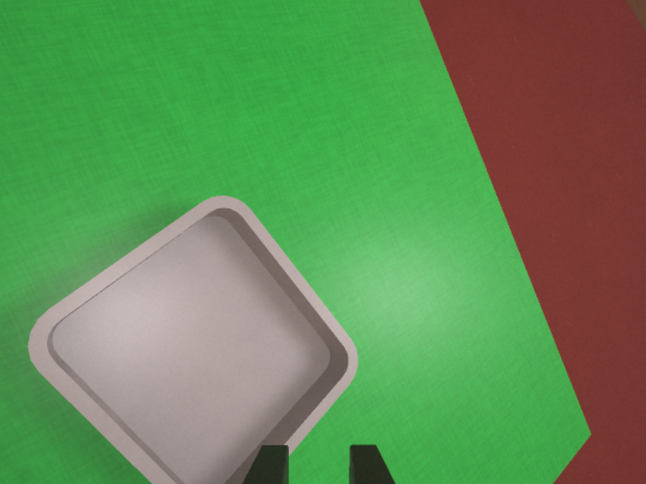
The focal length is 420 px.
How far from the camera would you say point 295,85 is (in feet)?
0.755

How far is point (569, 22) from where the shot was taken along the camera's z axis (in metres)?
0.373

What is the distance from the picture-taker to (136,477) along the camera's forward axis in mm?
170

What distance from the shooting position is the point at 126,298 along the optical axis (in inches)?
6.87

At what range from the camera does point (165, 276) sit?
0.183m

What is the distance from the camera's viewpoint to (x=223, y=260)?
0.641 ft

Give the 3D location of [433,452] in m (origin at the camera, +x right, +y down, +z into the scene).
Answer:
(0.064, 0.122, 0.239)

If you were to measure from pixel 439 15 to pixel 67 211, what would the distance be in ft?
0.869

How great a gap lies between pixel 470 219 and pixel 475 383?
0.106 m

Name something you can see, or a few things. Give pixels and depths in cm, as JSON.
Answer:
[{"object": "tray", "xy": [197, 355], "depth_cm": 18.4}]

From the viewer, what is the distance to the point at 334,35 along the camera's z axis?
247 millimetres

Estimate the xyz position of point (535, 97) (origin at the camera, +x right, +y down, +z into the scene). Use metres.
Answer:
(0.171, -0.117, 0.334)

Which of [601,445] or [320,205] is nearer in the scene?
[320,205]

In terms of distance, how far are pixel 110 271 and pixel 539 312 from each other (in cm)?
27.9

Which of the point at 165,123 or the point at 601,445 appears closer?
the point at 165,123

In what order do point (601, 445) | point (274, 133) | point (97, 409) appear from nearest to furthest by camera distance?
point (97, 409) → point (274, 133) → point (601, 445)

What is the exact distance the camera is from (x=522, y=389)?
281 mm

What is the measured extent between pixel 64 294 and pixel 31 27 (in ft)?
0.363
